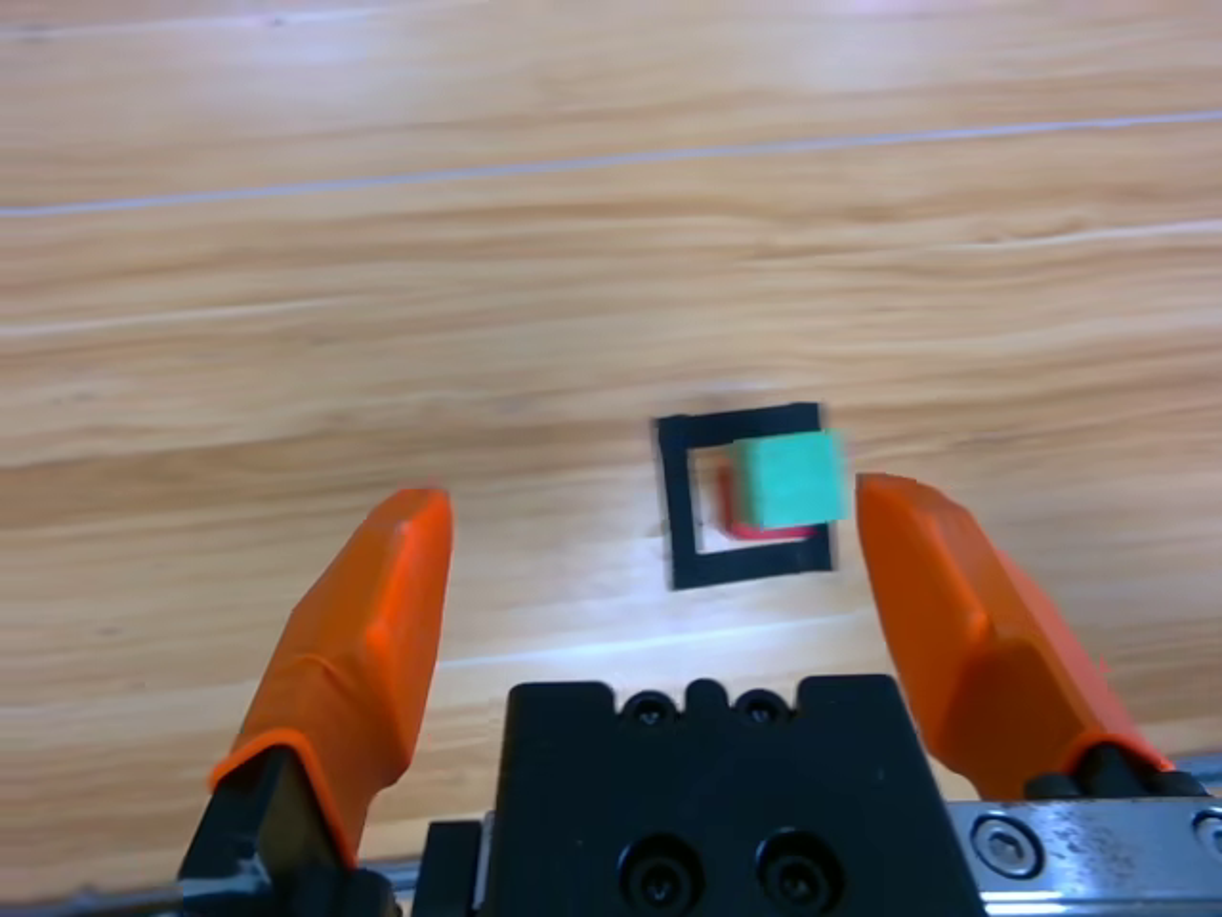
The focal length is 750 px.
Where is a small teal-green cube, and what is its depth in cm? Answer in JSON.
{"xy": [791, 476], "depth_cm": 36.7}
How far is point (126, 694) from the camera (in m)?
0.43
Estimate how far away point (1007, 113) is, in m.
0.45
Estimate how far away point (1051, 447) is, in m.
0.46
